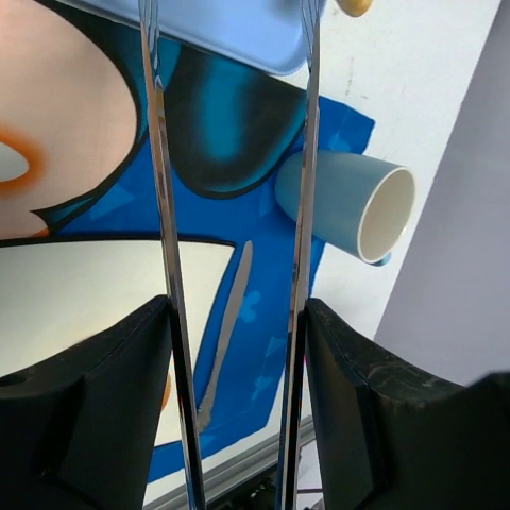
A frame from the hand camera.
The axial distance from the jaws to the blue tray at x=256, y=32 is 9.3 inches.
The arm's lateral step to align the jaws with the blue tray at x=256, y=32 is 0.3 inches right.
